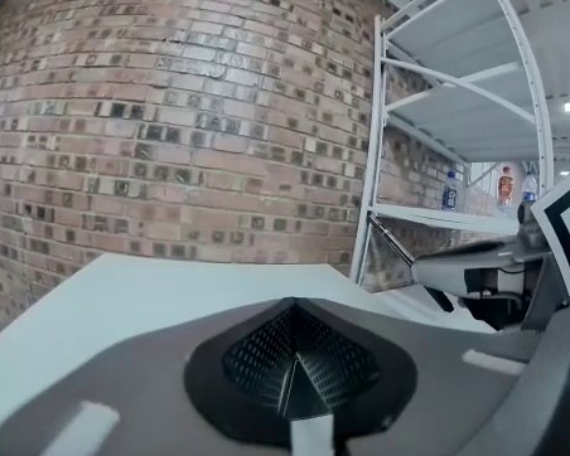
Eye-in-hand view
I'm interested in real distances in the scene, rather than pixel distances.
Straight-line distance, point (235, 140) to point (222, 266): 41.5 cm.
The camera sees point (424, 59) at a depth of 66.9 cm.
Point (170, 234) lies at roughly 56.8 cm from the camera.
